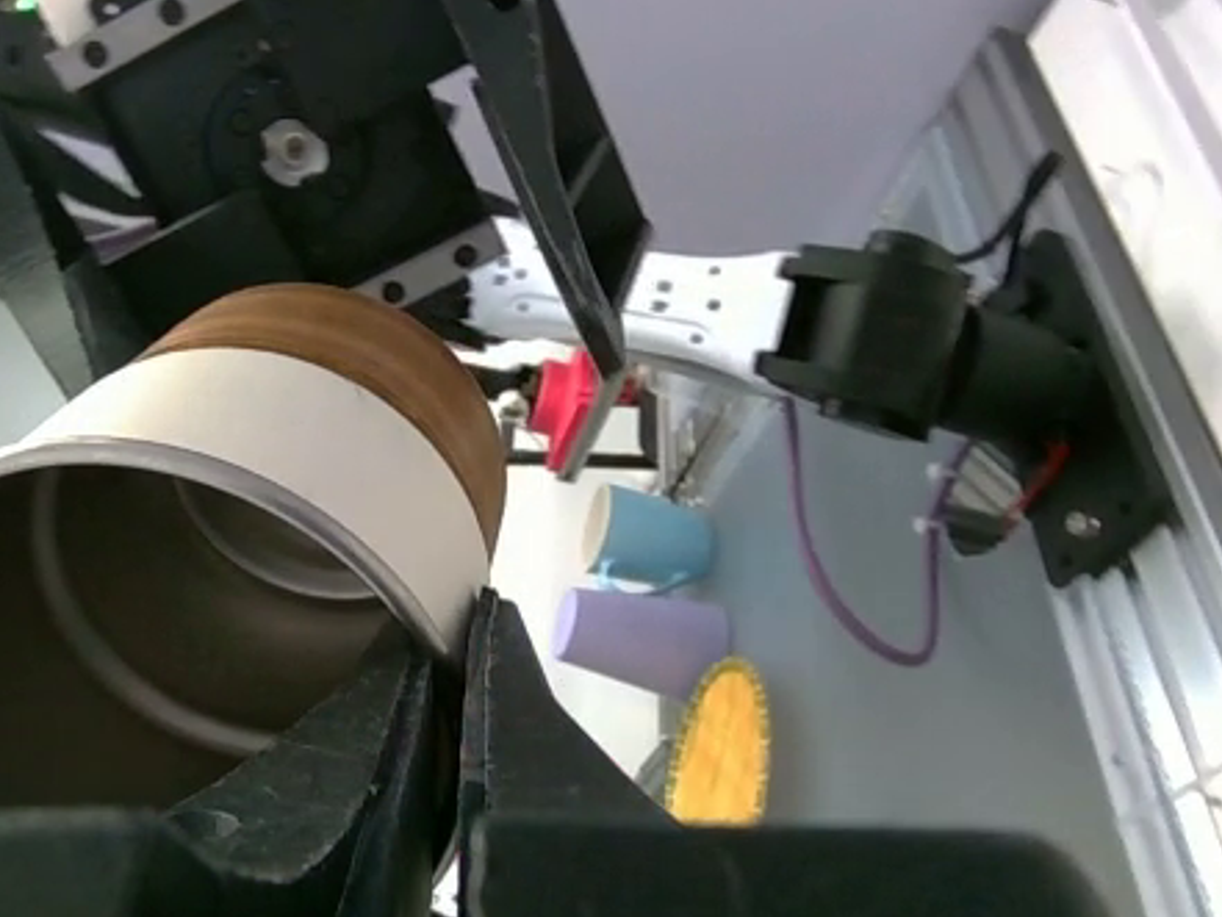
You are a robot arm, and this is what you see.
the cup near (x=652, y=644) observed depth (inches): 34
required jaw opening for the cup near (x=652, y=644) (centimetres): 7
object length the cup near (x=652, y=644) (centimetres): 14
